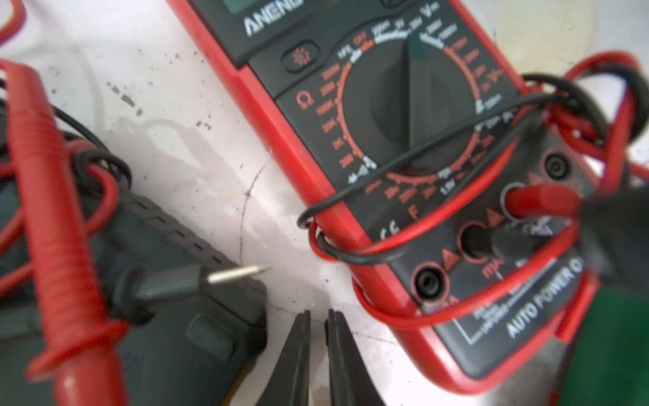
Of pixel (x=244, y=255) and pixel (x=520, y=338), pixel (x=520, y=338) is higher.
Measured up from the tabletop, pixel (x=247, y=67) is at 2.7cm.
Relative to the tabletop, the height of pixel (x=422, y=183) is 3.2cm.
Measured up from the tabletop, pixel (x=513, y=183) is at 3.4cm.
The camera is 10.2cm above the tabletop.
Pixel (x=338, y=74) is 3.0cm above the tabletop.
